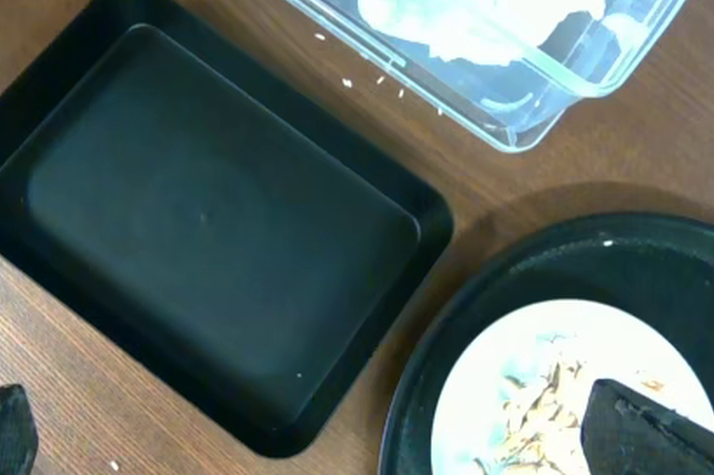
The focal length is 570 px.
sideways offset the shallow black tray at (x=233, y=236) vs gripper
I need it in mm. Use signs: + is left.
+53
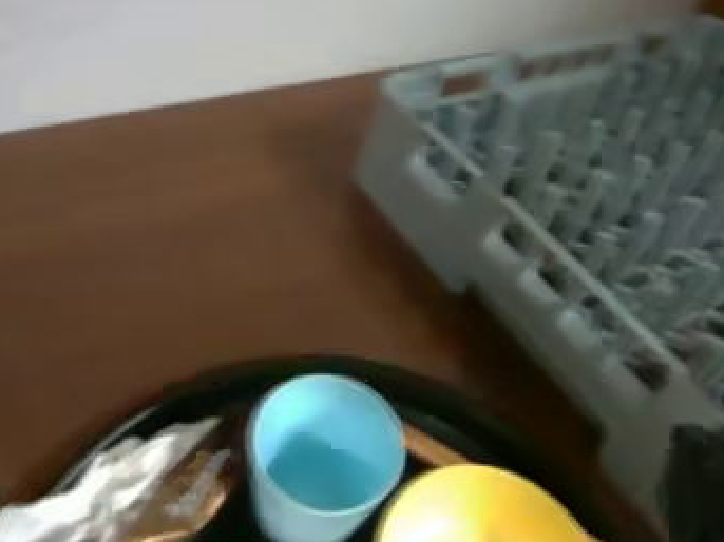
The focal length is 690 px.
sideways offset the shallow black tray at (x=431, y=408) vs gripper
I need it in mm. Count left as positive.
-66
